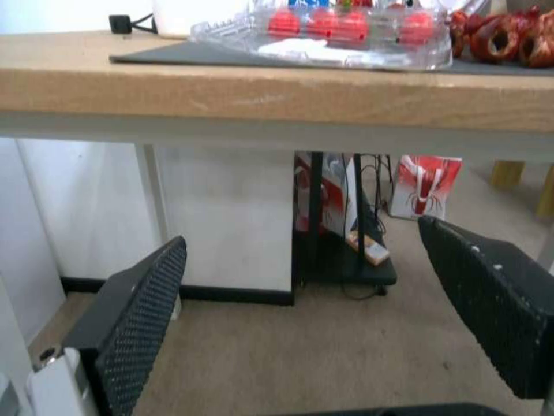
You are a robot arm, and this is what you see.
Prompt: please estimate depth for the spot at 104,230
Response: 101.0 centimeters, roughly.

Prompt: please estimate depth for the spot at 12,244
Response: 87.5 centimeters, roughly.

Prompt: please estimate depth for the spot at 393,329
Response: 102.2 centimeters, roughly.

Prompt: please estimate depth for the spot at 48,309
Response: 101.3 centimeters, roughly.

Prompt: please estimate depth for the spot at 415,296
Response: 114.6 centimeters, roughly.

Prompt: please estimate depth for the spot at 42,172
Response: 93.3 centimeters, roughly.

